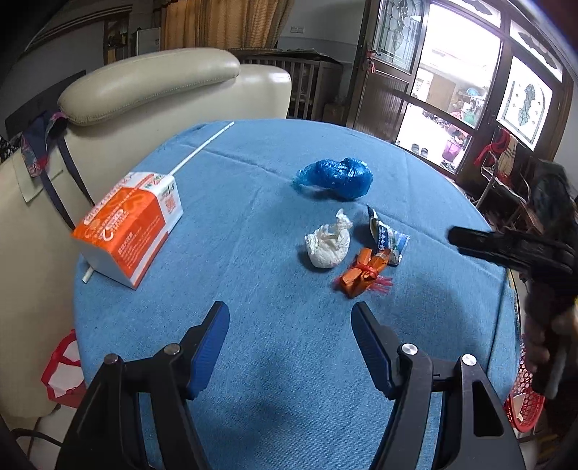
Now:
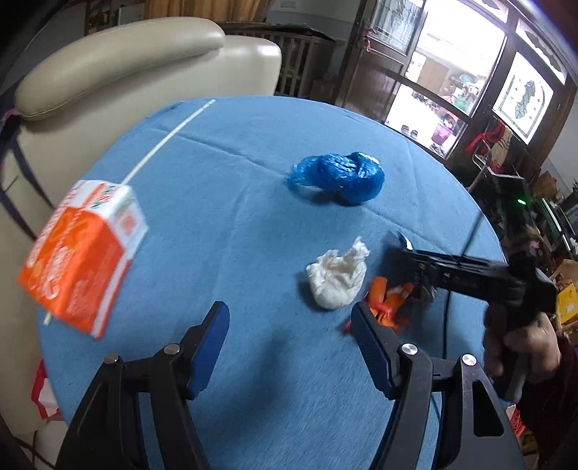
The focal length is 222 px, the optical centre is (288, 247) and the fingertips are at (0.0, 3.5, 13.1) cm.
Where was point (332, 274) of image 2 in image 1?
[323, 241]
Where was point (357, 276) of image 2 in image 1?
[341, 239]
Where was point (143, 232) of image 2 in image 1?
[179, 214]
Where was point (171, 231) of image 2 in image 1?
[200, 216]
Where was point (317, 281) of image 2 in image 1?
[312, 246]
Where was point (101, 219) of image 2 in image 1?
[152, 194]
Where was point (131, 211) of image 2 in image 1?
[173, 195]
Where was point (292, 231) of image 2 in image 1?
[295, 217]
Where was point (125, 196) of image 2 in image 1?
[170, 182]
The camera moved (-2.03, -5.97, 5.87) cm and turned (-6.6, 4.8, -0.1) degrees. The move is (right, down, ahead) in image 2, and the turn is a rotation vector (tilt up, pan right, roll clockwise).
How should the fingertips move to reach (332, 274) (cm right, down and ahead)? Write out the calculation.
Same point in image 1: (323, 241)
Lens distortion: small
With the camera's turn undone = (323, 241) rotated by (6.6, -4.8, 0.1) degrees = (304, 215)
Disparity in y = 215 − 274 = -59 px
Pixels from centre = 215 − 247 = -32 px
Depth = (focal length × move down − pixels from centre × move ahead) ÷ disparity = (222 × (-5.97) − (-32) × 5.87) ÷ (-59) = (-1325.34 − (-187.84)) ÷ (-59) = -1137.5 ÷ (-59) = 19.3 cm
Right of the camera = (x − centre x) × depth ÷ focal length = (332 − 288) × 19.3 ÷ 222 = 3.8 cm
Down from the camera = (y − centre y) × depth ÷ focal length = (274 − 247) × 19.3 ÷ 222 = 2.3 cm
From the fingertips = (right, down, depth) − fingertips = (3.8, 2.3, 19.3) − (0.0, 3.5, 13.1) = (3.8, -1.2, 6.2) cm
Between the fingers? no
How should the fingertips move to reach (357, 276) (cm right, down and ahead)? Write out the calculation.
Same point in image 1: (341, 239)
Lens distortion: small
With the camera's turn undone = (341, 239) rotated by (6.6, -4.8, 0.1) degrees = (322, 214)
Disparity in y = 214 − 276 = -62 px
Pixels from centre = 214 − 247 = -33 px
Depth = (focal length × move down − pixels from centre × move ahead) ÷ disparity = (222 × (-5.97) − (-33) × 5.87) ÷ (-62) = (-1325.34 − (-193.71)) ÷ (-62) = -1131.63 ÷ (-62) = 18.3 cm
Right of the camera ≈ 5.9 cm
Down from the camera ≈ 2.5 cm
From the fingertips = (right, down, depth) − fingertips = (5.9, 2.5, 18.3) − (0.0, 3.5, 13.1) = (5.9, -1.0, 5.2) cm
Between the fingers? no
